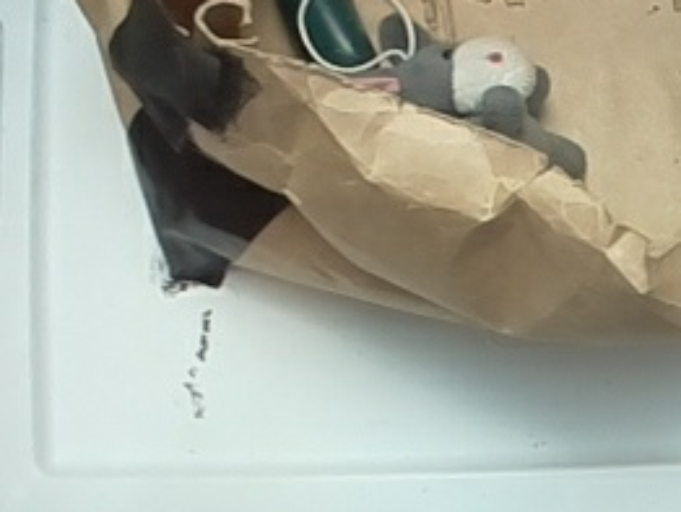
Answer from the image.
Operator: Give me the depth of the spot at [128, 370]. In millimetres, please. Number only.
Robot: 305
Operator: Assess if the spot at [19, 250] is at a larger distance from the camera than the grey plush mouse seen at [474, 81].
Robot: Yes.
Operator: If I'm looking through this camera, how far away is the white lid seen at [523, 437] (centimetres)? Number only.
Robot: 28.2
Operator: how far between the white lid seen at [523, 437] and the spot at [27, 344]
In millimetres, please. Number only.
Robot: 176
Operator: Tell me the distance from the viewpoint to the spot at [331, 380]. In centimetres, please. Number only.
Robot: 29.5
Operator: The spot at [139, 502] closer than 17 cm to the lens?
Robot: No.
